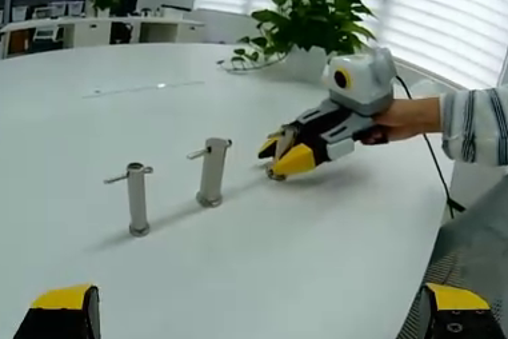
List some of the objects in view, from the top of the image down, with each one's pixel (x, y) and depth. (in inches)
- white storage box: [58, 10]; 130.4 in
- white desk: [79, 32]; 85.2 in

